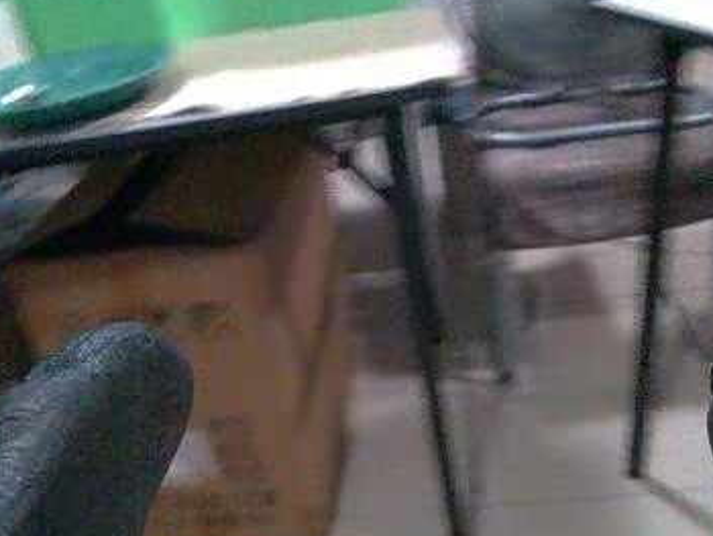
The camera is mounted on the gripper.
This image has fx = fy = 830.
pixel <56, 526> z-depth (mm) = 68
pixel <163, 439> z-depth (mm) = 96
pixel <163, 314> z-depth (mm) = 967
pixel <267, 80> z-depth (mm) = 819
